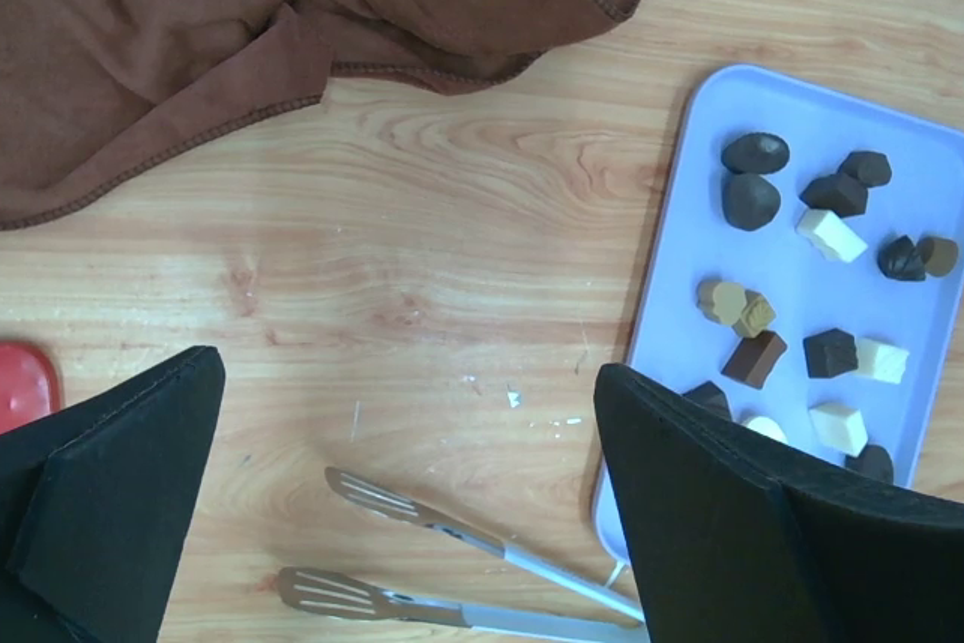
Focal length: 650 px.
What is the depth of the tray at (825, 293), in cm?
40.5
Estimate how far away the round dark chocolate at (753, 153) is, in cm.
35.5
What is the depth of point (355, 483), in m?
0.370
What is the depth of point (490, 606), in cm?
39.1
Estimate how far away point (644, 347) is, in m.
0.392
